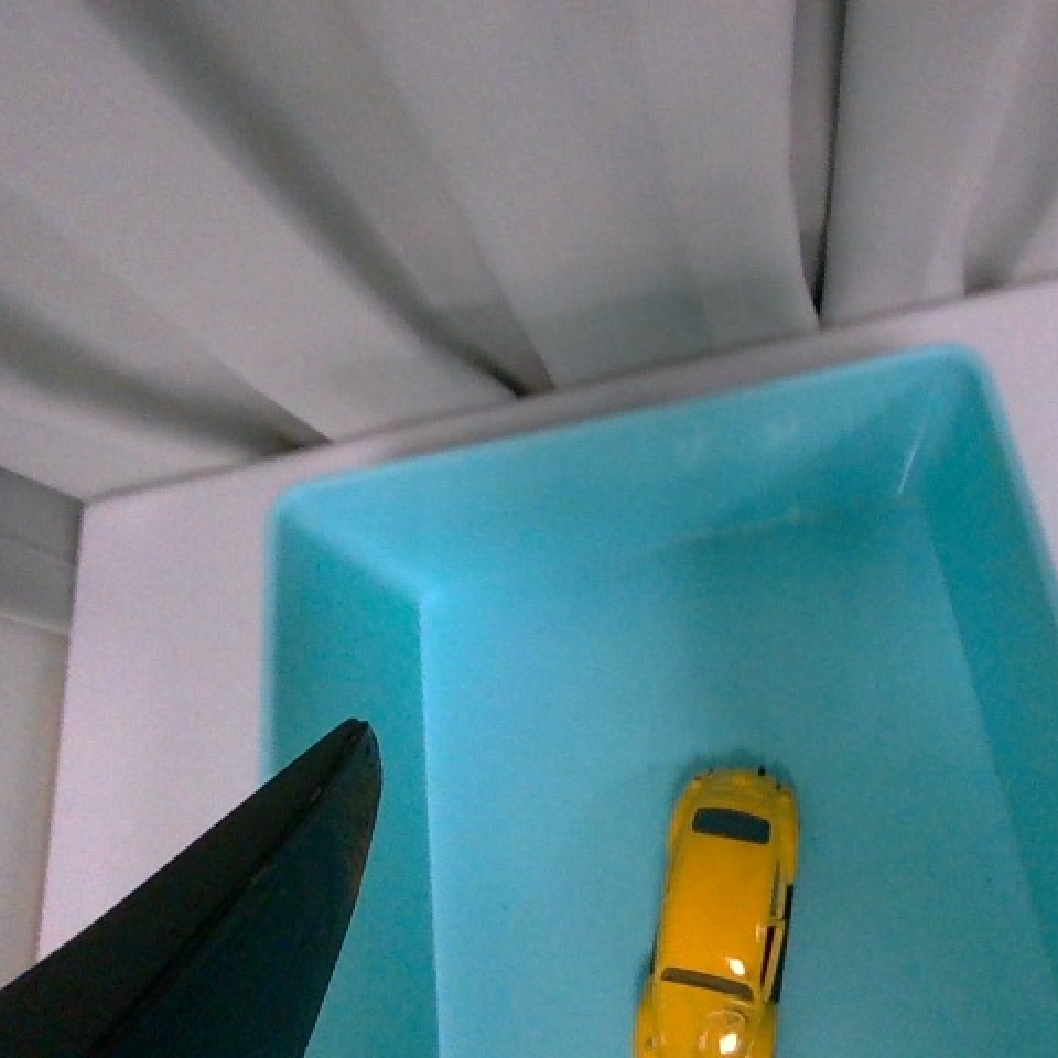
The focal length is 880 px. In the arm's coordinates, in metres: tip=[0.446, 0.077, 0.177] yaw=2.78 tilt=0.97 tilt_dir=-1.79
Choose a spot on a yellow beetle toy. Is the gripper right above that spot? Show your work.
Yellow beetle toy: at (728, 909)
Going straight down, the gripper lands at: (784, 871)
Error right in the image ≈ -0.019 m
Error up in the image ≈ -0.012 m
Image right, in the arm's axes = (cos(yaw), sin(yaw)) = (cos(2.78), sin(2.78)) = (-0.935, 0.354)
Image up, in the arm's axes = (-sin(yaw), cos(yaw)) = (-0.354, -0.935)
Move = error right × image right + error up × image up = -0.019 × (-0.935, 0.354) + (-0.012) × (-0.354, -0.935) = (0.022, 0.004) m
New position = tip + move = (0.446, 0.077) + (0.022, 0.004) = (0.468, 0.081) m
Distance to move = √(0.022² + 0.004²) = 0.022 m
Lined up (within 0.02 m)? 0.022 ≥ 0.02, so no
